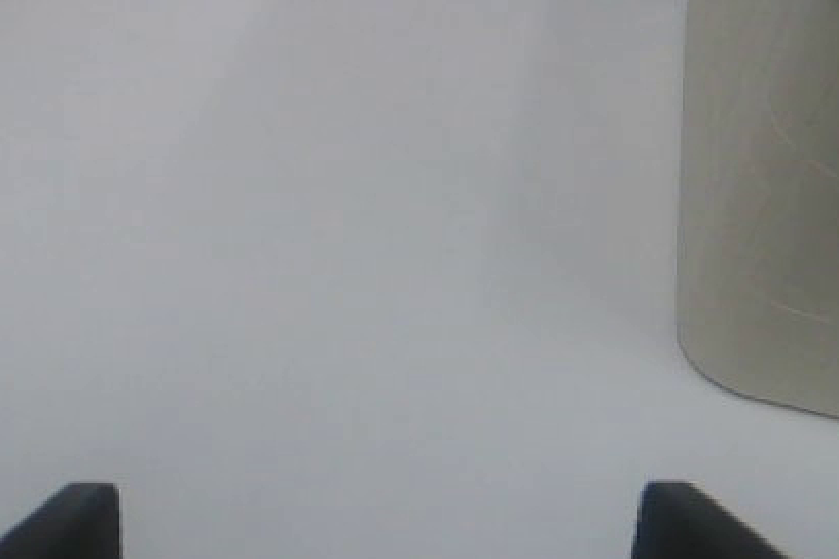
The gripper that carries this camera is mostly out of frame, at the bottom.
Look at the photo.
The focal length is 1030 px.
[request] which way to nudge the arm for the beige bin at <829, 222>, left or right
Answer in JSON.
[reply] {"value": "right"}
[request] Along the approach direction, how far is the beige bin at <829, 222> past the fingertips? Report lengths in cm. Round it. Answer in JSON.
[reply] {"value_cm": 23}
